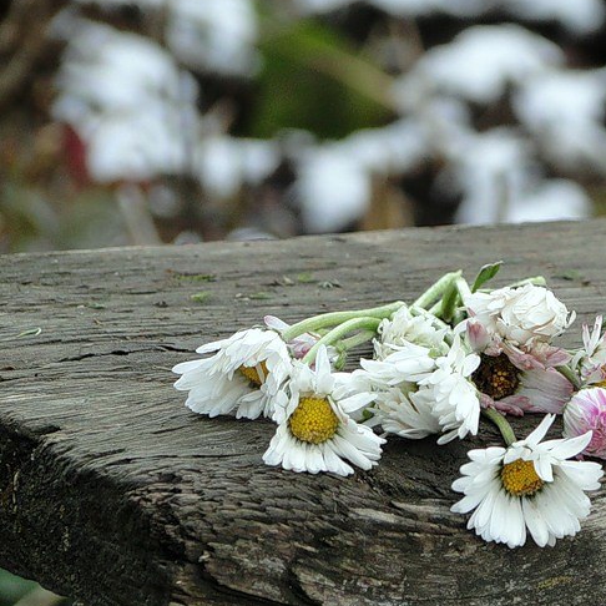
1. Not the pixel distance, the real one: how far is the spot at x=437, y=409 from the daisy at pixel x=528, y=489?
About 2.0 cm.
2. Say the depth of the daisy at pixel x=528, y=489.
About 34.4 cm.
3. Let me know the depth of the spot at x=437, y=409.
About 34.8 cm.
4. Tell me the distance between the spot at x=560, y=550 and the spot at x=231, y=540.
About 5.5 cm.
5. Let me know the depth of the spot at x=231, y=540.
About 32.7 cm.
